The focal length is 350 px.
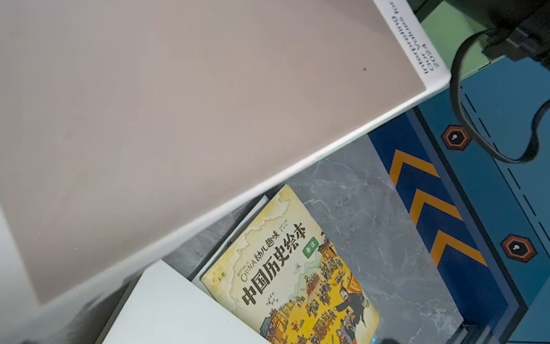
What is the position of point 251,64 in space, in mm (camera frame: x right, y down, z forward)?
(-9, -32, 110)

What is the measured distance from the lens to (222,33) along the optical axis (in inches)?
4.20

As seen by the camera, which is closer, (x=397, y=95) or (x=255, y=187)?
(x=255, y=187)

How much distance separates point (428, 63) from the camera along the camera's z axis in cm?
17.5

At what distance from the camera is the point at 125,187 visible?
74mm

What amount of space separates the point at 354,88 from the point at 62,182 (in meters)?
0.11

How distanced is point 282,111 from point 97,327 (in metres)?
0.32

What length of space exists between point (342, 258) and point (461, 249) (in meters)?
0.29

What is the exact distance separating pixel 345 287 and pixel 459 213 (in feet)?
1.02

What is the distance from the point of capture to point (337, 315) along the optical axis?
509mm

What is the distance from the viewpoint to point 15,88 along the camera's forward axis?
0.07 m

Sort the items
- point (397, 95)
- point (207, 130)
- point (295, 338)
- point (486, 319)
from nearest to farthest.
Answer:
point (207, 130) → point (397, 95) → point (295, 338) → point (486, 319)

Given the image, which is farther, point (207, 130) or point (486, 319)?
point (486, 319)

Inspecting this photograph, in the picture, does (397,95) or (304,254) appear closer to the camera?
(397,95)

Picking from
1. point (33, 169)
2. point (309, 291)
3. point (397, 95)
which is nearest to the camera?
point (33, 169)

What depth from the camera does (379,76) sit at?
0.15 m

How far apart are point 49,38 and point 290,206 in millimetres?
469

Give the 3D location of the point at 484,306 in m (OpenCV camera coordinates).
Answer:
(0.374, 0.232, 0.736)

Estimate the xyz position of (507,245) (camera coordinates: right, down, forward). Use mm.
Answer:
(384, 115, 684)

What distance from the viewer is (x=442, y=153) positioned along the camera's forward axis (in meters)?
0.71

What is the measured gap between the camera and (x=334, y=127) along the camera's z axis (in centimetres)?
12.5

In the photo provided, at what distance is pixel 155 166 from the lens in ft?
0.26

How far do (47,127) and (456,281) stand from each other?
2.690 feet
